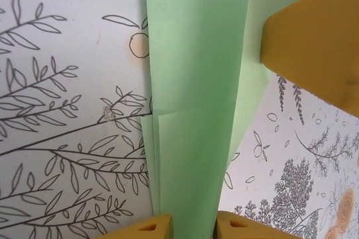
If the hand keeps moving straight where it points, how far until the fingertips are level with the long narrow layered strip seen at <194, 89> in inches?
0.7 inches
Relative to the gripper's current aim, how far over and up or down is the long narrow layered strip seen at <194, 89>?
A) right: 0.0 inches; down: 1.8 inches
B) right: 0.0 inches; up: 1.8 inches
B)
